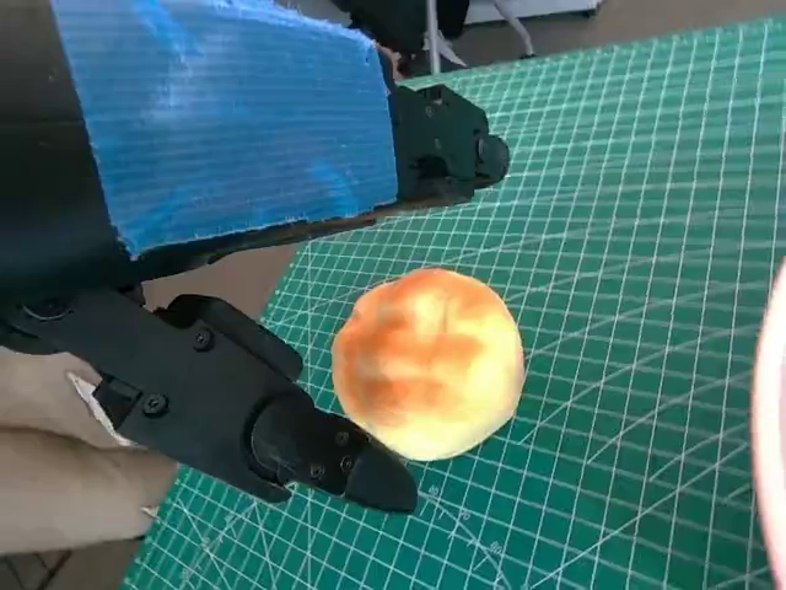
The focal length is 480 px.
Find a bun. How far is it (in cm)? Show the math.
Pixel: (426, 363)
Opposite edges: (343, 407), (514, 322)
Size in the image = sqrt((514 - 343)**2 + (407 - 322)**2) = 191 px
Physical size ~ 7.2 cm
Distance from the camera = focal length * physical size / size in the image = 480 * 7.2 / 191 = 18.1 cm
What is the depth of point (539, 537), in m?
0.162
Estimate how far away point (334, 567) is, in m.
0.189
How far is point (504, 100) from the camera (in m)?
0.288
